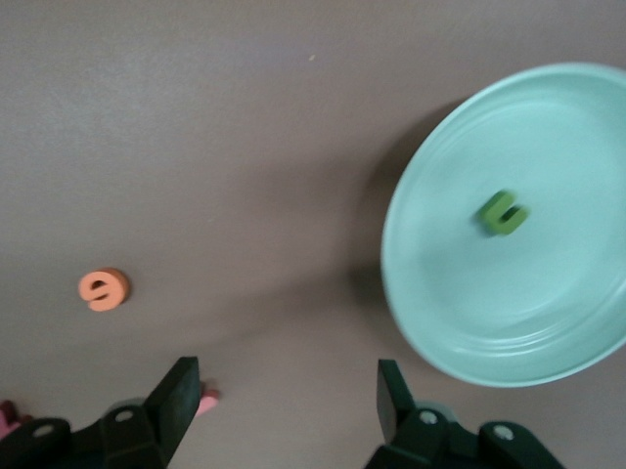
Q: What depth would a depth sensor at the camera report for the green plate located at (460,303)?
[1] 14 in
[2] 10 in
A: 2
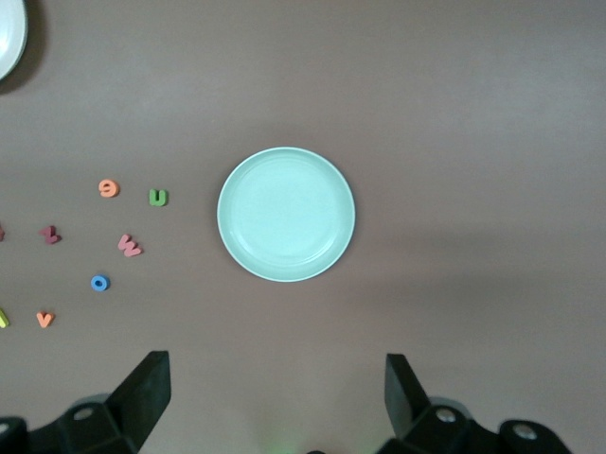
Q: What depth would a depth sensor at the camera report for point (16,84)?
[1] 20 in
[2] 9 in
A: 1
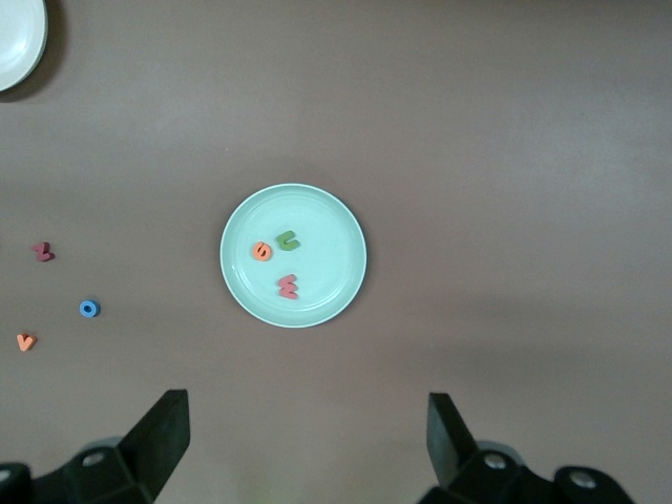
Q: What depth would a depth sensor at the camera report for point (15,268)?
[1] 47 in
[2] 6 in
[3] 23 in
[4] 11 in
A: 3
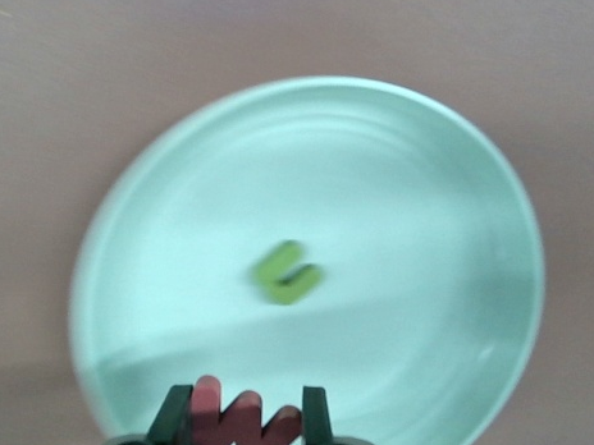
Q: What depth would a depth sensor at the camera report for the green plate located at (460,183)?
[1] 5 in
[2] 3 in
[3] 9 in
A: 3
